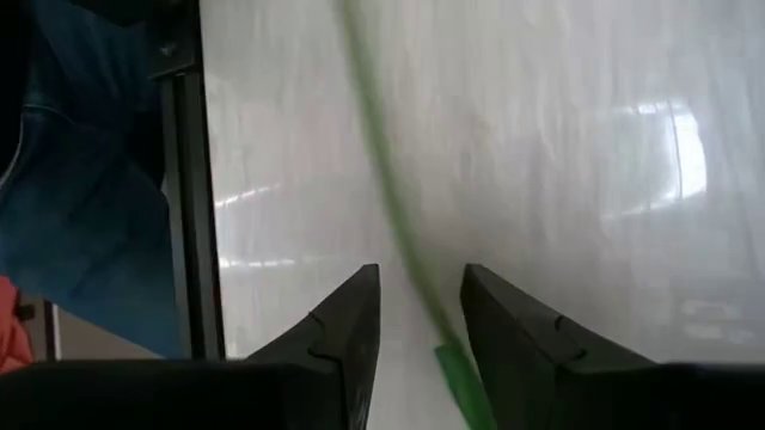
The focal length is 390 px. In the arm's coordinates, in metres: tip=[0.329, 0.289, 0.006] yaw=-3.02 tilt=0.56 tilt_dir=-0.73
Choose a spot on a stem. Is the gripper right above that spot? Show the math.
Stem: at (395, 215)
Spot straight below the gripper: (423, 281)
Error right in the picture ~ -0.009 m
Error up in the picture ~ 0.019 m
Picture right, in the arm's axes = (cos(yaw), sin(yaw)) = (cos(-3.02), sin(-3.02)) = (-0.993, -0.121)
Picture up, in the arm's axes = (-sin(yaw), cos(yaw)) = (0.121, -0.993)
Move = error right * picture right + error up * picture up = -0.009 * (-0.993, -0.121) + 0.019 * (0.121, -0.993) = (0.011, -0.018) m
Goal = tip + move = (0.329, 0.289) + (0.011, -0.018) = (0.340, 0.271) m
Distance to move = sqrt(0.011**2 + (-0.018)**2) = 0.021 m
Lined up (within 0.02 m)? 0.021 >= 0.02, so no
